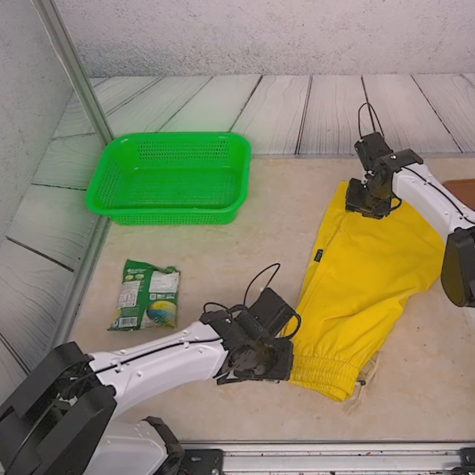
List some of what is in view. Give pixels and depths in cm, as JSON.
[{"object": "green snack packet", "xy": [149, 296], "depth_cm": 93.7}, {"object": "green plastic basket", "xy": [137, 178], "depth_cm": 118.0}]
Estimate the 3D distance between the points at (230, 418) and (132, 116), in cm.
76.9
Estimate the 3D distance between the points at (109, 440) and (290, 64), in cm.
82.5
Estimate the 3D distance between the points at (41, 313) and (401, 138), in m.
0.96
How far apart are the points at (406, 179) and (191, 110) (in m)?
0.63
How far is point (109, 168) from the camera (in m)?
1.12
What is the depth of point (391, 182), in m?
0.81
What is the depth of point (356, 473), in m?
0.76
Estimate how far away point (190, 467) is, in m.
0.75
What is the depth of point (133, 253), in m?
1.04
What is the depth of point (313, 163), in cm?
123.0
